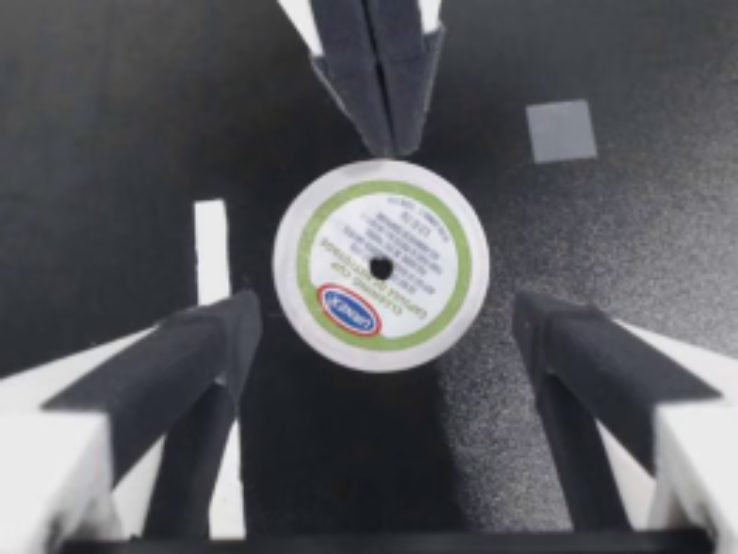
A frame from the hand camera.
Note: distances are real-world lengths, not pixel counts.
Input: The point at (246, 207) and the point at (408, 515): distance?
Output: Straight line: 9.6 cm.
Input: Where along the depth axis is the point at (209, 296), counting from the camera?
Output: The camera is 20.5 cm from the point at (209, 296).
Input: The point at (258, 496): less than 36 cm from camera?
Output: yes
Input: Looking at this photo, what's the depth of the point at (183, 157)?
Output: Roughly 21.3 cm.
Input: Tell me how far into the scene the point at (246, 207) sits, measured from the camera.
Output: Estimated at 21.0 cm.
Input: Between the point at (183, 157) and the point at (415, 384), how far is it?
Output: 9.3 cm
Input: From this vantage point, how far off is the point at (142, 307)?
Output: Roughly 20.5 cm.
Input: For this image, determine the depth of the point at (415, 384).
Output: Looks like 20.0 cm.
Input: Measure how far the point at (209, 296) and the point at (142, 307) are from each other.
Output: It's about 1.9 cm.
